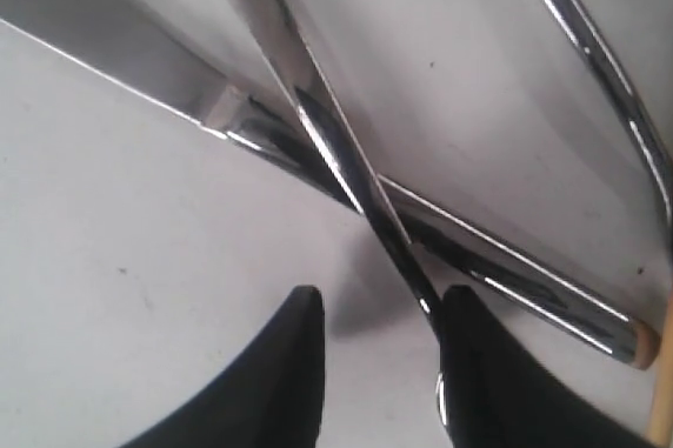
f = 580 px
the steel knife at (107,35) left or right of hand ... left
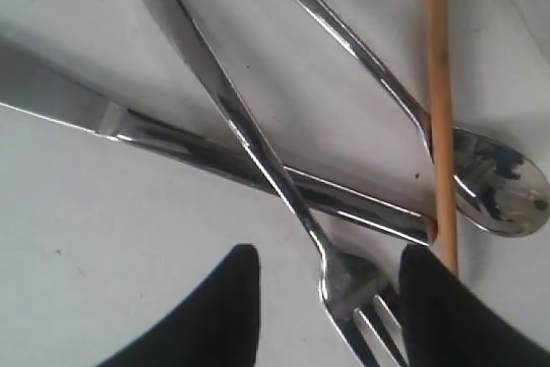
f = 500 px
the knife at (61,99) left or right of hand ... left
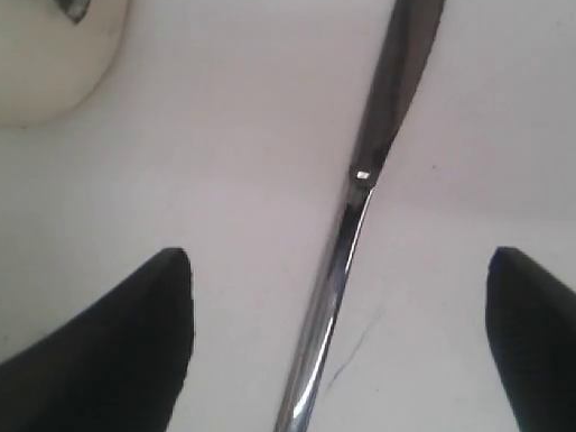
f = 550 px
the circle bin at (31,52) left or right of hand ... left
